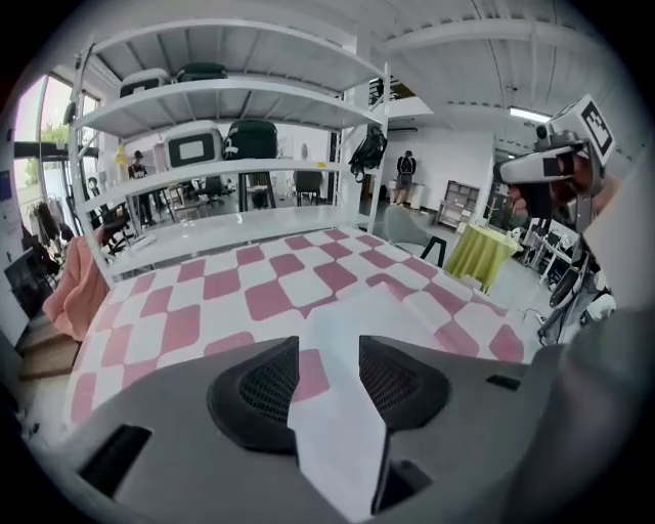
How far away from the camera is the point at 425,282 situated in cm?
29.9

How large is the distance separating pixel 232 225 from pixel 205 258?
2.471ft

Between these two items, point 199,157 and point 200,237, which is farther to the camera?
point 200,237

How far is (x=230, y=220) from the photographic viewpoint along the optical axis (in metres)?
1.063

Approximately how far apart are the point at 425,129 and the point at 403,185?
1927 millimetres

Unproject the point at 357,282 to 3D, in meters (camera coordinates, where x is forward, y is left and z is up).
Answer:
(0.293, -0.059, -0.043)

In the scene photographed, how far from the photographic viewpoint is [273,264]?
0.334 metres

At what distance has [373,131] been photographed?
100.5cm

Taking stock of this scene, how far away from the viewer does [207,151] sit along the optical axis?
1.873 ft

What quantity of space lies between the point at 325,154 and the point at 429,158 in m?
2.916

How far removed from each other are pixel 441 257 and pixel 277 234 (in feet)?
3.783

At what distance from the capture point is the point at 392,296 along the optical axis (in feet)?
0.860

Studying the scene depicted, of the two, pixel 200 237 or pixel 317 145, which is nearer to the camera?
pixel 200 237

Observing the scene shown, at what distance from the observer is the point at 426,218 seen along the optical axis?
350.8 centimetres

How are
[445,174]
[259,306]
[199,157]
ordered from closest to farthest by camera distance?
[259,306]
[199,157]
[445,174]

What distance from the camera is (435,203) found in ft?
12.407

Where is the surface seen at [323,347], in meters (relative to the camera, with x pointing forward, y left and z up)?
(0.177, 0.004, -0.108)

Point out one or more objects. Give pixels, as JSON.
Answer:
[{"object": "white shelf rack", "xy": [236, 103]}]
